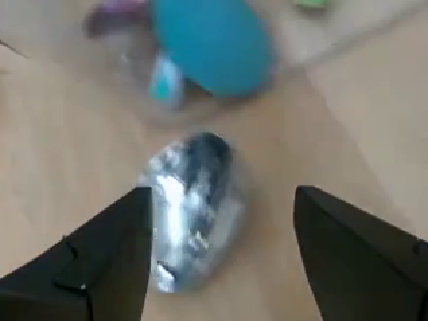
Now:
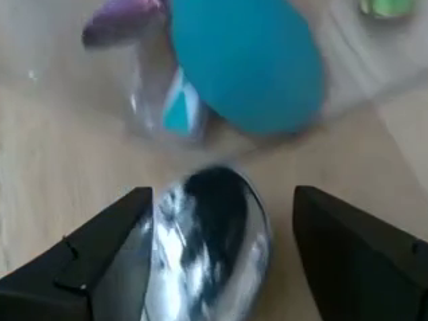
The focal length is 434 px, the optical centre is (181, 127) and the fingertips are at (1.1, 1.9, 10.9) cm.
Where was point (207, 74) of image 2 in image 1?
[185, 55]
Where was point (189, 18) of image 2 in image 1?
[171, 10]
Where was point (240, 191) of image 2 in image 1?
[222, 152]
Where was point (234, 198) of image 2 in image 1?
[216, 156]
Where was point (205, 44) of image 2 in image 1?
[183, 33]
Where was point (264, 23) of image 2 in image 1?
[226, 15]
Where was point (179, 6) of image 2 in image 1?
[162, 1]
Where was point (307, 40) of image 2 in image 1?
[258, 26]
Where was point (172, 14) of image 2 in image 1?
[155, 6]
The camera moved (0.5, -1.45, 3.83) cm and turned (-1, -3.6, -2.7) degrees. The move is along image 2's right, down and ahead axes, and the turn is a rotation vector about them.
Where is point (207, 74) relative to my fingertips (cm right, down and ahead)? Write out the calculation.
Same point in image 1: (185, 55)
Lens distortion: small
With the camera's turn undone = (185, 55) rotated by (1, 3.6, 2.7) degrees = (216, 48)
Disparity in y = 48 - 74 = -26 px
Pixels from centre = 48 - 127 = -79 px
Depth = (focal length * move down - pixels from centre * move ahead) / disparity = (434 * (-1.45) - (-79) * 3.83) / (-26) = (-629.3 - (-302.57)) / (-26) = -326.73 / (-26) = 12.6 cm
Right of the camera = (x - centre x) * depth / focal length = (207 - 181) * 12.6 / 434 = 0.8 cm
Down from the camera = (y - centre y) * depth / focal length = (74 - 127) * 12.6 / 434 = -1.5 cm
From the fingertips = (right, down, depth) - fingertips = (0.8, -1.5, 12.6) - (1.1, 1.9, 10.9) = (-0.3, -3.4, 1.7) cm
Is that point where the fingertips would close? no
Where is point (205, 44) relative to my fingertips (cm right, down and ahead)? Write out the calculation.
Same point in image 1: (183, 33)
Lens distortion: small, but the point shifts too little to triangulate reliably
Depth by eye ~ 12.2 cm
Right of the camera = (x - centre x) * depth / focal length = (205 - 181) * 12.2 / 434 = 0.7 cm
Down from the camera = (y - centre y) * depth / focal length = (44 - 127) * 12.2 / 434 = -2.3 cm
From the fingertips = (right, down, depth) - fingertips = (0.7, -2.3, 12.2) - (1.1, 1.9, 10.9) = (-0.4, -4.2, 1.3) cm
Is that point where the fingertips would close? no
